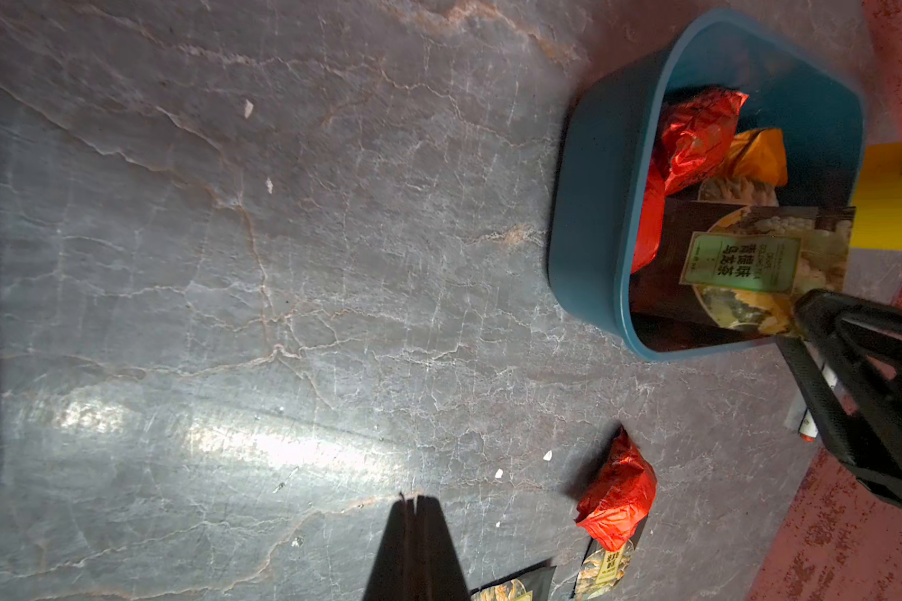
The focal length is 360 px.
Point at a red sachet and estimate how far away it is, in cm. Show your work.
Position in the image: (615, 505)
Endpoints: (595, 539), (642, 456)
Apparent size = sqrt((642 - 595)^2 + (539 - 456)^2) = 95 px
True size ≈ 7.5 cm
Depth = focal length * true size / apparent size = 360 * 7.5 / 95 = 28.4 cm
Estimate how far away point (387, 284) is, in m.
0.194
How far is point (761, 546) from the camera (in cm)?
55.5
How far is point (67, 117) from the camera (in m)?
0.128
